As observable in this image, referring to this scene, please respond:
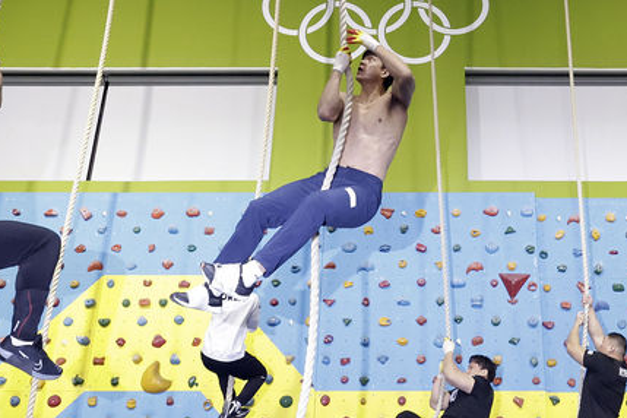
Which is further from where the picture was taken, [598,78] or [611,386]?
[598,78]

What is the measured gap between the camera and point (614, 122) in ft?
14.3

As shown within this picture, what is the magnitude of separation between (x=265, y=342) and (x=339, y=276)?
0.47 metres

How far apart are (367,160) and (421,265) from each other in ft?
3.61

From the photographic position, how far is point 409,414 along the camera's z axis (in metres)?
3.34

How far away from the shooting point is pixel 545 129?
14.2 feet

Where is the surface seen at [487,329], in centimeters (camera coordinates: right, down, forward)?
(81, 56, 381)

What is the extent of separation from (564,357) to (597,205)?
0.79 m

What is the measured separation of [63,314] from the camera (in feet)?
12.9

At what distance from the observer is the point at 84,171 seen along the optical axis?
430 centimetres

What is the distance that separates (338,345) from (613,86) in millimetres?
2062

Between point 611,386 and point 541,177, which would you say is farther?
point 541,177

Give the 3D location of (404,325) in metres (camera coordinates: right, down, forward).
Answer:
(0.42, 0.54, 3.85)

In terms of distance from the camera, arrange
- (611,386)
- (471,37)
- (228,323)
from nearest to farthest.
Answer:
(228,323) < (611,386) < (471,37)

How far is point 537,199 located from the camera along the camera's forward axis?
4.05 meters

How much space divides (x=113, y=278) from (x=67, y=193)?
54cm

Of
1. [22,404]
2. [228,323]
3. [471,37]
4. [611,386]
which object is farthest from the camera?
[471,37]

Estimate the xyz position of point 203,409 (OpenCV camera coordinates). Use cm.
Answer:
(-50, 91, 375)

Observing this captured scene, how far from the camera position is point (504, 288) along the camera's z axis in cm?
388

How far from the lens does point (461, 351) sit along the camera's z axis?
375cm

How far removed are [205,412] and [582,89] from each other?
102 inches

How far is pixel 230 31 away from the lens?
457 cm
